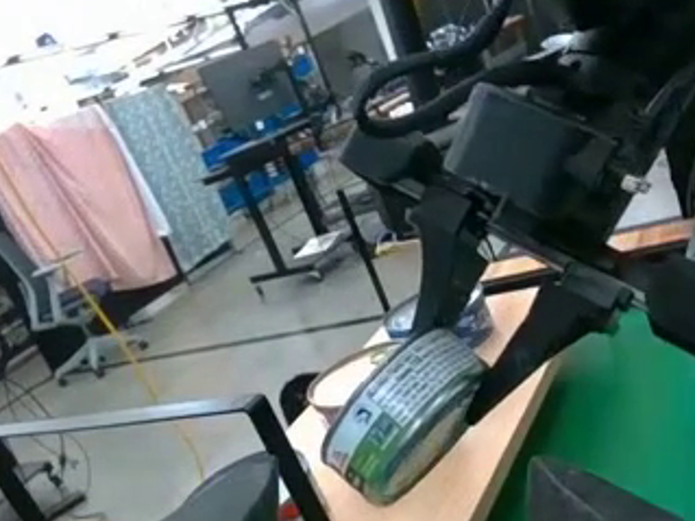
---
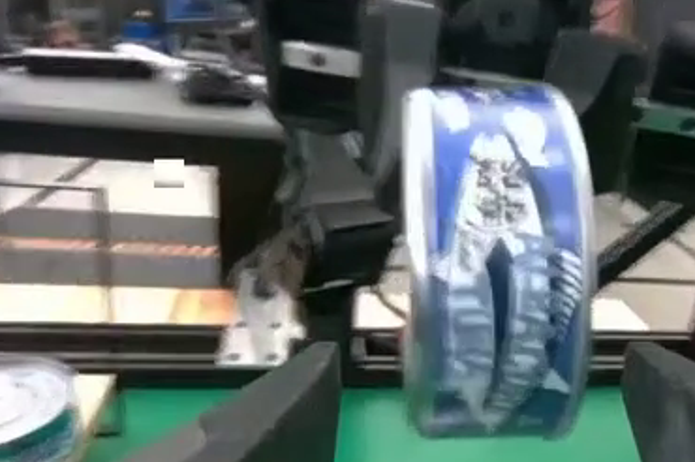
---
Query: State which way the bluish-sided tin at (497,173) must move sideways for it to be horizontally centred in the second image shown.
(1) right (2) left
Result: 2
